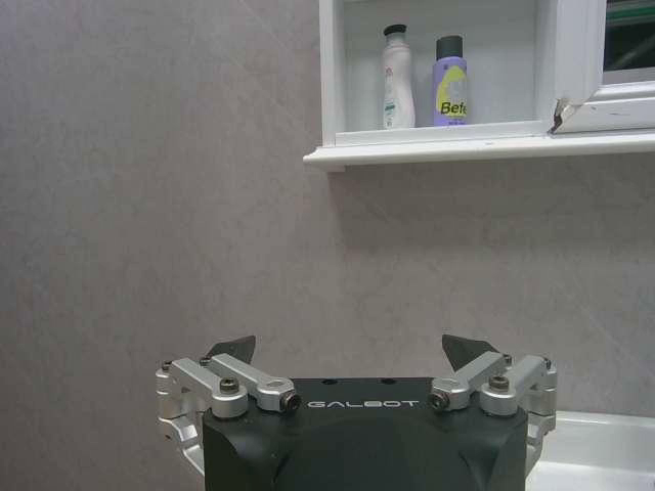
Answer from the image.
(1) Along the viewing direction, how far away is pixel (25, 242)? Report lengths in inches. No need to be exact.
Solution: Estimated at 31 in.
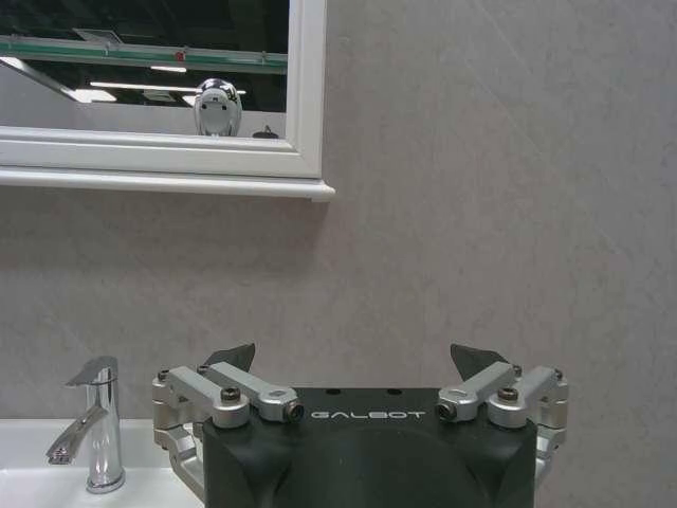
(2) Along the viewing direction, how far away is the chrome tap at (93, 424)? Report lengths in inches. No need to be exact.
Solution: Estimated at 22 in.
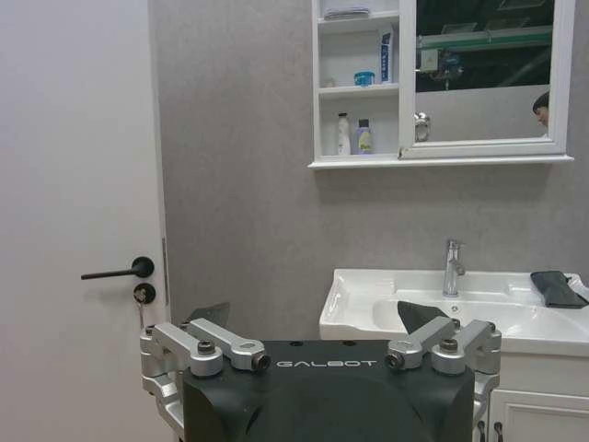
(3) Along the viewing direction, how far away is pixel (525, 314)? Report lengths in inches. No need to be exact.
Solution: Estimated at 42 in.
